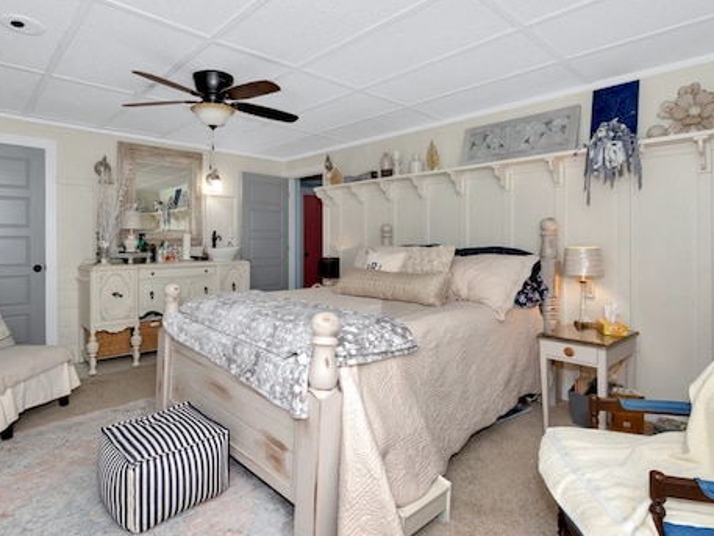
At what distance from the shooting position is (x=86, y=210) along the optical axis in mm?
4322

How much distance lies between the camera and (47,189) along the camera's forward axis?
4070 millimetres

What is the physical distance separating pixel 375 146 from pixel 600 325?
112 inches

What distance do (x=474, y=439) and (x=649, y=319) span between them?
149 centimetres

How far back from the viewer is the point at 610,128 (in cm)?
305

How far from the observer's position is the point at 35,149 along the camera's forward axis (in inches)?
157

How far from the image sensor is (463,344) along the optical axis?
2.47 meters

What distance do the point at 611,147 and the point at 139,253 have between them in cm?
446

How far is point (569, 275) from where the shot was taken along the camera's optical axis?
10.0ft

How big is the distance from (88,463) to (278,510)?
118 cm

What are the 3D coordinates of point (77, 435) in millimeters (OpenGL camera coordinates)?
(-1789, -1063, -2645)

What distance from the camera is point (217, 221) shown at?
17.5ft

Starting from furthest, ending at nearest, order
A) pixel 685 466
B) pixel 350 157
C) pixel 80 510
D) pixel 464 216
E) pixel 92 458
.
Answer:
1. pixel 350 157
2. pixel 464 216
3. pixel 92 458
4. pixel 80 510
5. pixel 685 466

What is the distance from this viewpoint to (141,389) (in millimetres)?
3504

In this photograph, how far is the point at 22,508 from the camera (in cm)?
192

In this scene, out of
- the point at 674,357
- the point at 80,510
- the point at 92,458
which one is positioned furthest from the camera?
the point at 674,357

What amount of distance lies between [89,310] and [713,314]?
4.91 metres

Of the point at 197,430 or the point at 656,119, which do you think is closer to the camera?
the point at 197,430

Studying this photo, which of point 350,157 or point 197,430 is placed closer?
point 197,430

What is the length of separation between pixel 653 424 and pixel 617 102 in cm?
215

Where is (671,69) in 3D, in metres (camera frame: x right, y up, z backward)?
(2.05, 1.31, -2.93)

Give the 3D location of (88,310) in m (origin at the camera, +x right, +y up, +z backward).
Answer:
(-2.62, -0.41, -4.00)

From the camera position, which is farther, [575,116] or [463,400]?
[575,116]
